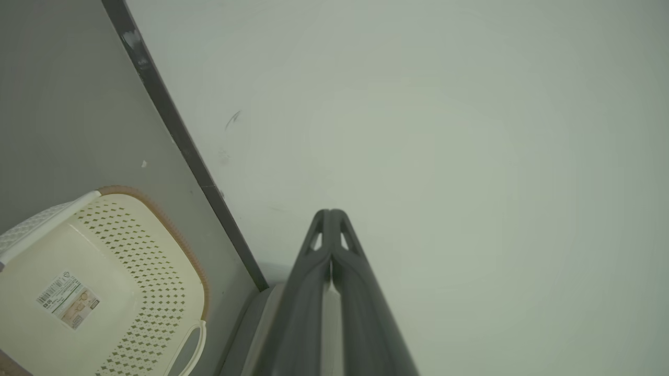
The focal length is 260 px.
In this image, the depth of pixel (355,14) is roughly 42 cm.
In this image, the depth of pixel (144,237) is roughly 40 cm.
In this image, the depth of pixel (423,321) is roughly 79 cm.
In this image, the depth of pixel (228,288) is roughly 74 cm.
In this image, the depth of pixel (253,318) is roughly 68 cm.
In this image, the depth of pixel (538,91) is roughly 43 cm.
